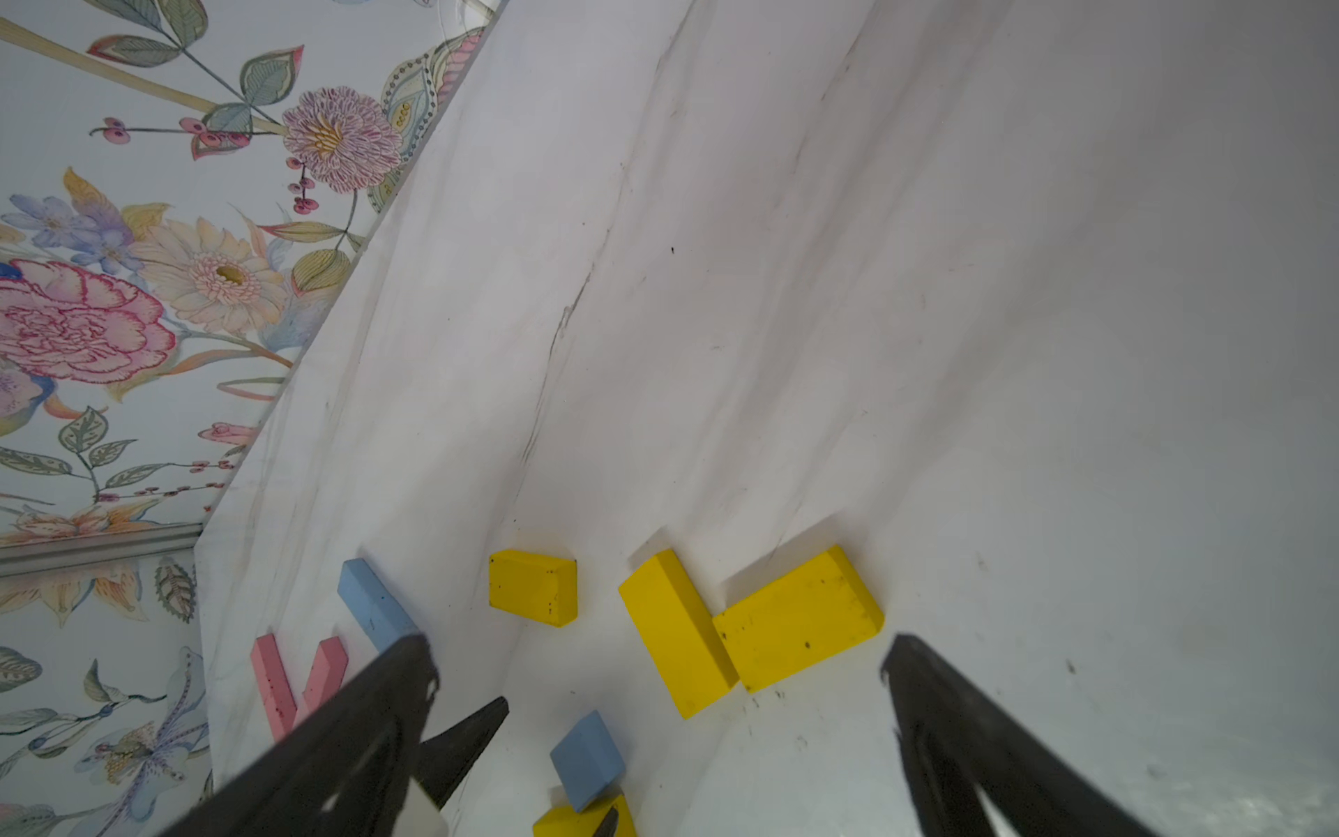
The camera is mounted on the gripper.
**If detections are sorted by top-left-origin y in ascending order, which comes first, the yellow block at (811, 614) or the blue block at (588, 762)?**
the yellow block

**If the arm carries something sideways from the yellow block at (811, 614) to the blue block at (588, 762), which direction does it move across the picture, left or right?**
left

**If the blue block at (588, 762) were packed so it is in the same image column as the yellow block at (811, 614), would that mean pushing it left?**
no

